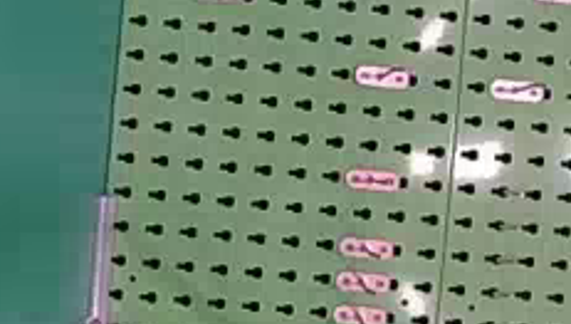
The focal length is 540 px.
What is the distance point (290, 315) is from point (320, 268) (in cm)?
8.1

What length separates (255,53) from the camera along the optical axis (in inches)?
30.61

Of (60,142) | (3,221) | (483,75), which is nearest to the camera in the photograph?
(3,221)

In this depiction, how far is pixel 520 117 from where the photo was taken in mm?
768

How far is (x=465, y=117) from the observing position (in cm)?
77.0

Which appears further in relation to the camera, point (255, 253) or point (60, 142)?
point (255, 253)

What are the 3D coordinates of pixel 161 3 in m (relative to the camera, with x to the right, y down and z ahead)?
(-0.177, -0.227, 0.781)

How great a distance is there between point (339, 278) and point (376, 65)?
12.34 inches

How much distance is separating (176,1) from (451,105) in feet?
1.393

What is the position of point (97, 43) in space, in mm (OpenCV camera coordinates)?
(-244, -154, 708)

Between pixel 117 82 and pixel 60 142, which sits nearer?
pixel 60 142

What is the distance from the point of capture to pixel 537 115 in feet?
2.519

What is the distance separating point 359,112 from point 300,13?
0.167 metres

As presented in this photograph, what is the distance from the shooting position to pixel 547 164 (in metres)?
0.766

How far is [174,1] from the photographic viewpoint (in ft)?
2.562

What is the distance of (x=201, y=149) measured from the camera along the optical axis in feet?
2.547

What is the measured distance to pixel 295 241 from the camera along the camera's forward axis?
31.69 inches

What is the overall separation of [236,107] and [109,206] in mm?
228

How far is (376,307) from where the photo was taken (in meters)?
0.768

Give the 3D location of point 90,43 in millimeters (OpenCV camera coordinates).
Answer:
(-246, -149, 686)

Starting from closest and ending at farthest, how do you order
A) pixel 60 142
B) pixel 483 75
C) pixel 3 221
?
pixel 3 221, pixel 60 142, pixel 483 75

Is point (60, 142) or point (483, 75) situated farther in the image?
point (483, 75)

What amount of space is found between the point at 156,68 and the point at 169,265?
0.286 meters
